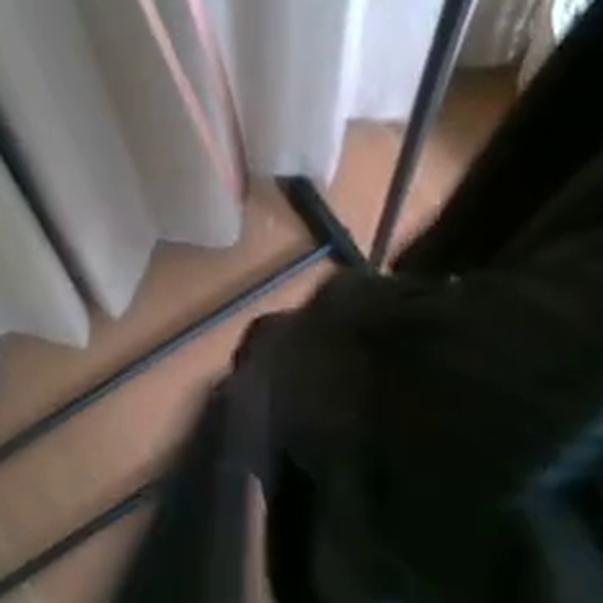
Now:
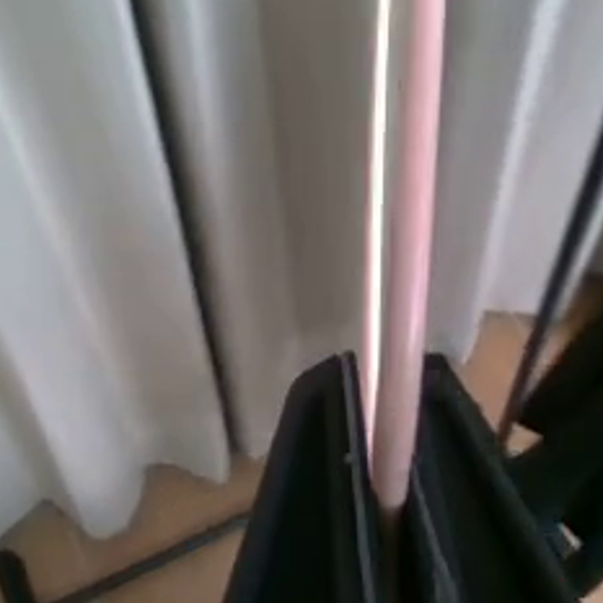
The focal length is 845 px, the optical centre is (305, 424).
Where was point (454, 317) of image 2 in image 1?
[313, 138]
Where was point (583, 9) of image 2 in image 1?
out of view
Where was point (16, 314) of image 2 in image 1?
out of view
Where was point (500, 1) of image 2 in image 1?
out of view
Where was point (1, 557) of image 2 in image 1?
out of view
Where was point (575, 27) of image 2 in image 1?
out of view
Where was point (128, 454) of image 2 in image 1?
out of view
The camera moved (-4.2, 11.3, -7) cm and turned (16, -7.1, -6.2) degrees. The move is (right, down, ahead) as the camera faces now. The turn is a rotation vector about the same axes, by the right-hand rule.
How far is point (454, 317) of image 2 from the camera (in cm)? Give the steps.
Same point in image 1: (313, 138)
Lens distortion: small
Without the rotation = (313, 138) rotated by (-16, 7.1, 6.2) degrees = (433, 390)
Shift in y = 390 − 317 = 73 px
Pixels from centre = 390 − 424 = -34 px
Depth = (focal length × move down − pixels from centre × move ahead) / shift = (845 × 11.3 − (-34) × (-7)) / 73 = (9548.5 − 238) / 73 = 9310.5 / 73 = 127.5 cm
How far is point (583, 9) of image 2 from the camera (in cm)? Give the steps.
Same point in image 1: out of view, so can't triangulate
Estimated depth ≈ 83.1 cm
